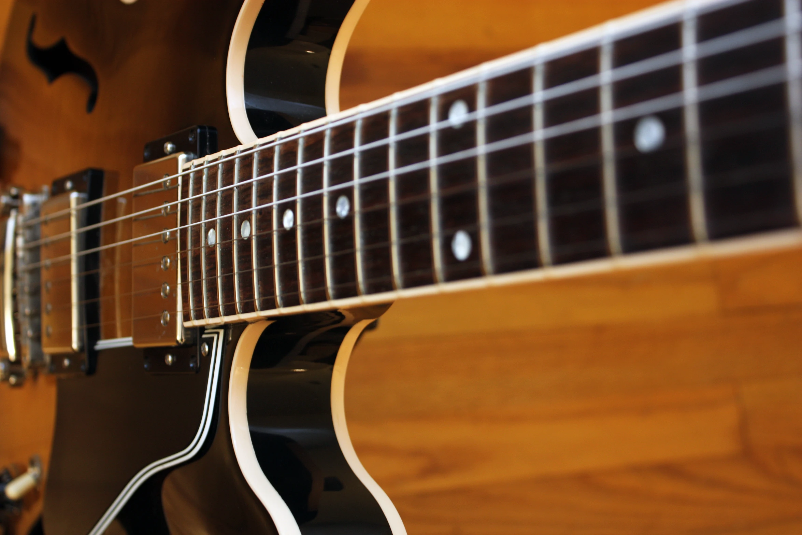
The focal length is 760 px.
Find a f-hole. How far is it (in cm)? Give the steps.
Pixel: (62, 63)
Edge pixels: (27, 36), (97, 92)
Span in the image = sqrt((97 - 27)^2 + (92 - 36)^2) = 90 px
True span ≈ 4.5 cm
Depth = focal length * true span / span in the image = 760 * 4.5 / 90 = 38.0 cm
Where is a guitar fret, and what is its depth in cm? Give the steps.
Pixel: (692, 127)
Edge pixels: (687, 10), (699, 242)
Span in the image = sqrt((699 - 687)^2 + (242 - 10)^2) = 232 px
True span ≈ 4.7 cm
Depth = focal length * true span / span in the image = 760 * 4.7 / 232 = 15.4 cm
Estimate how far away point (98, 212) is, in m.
0.341
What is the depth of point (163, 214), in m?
0.291
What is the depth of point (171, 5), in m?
0.326
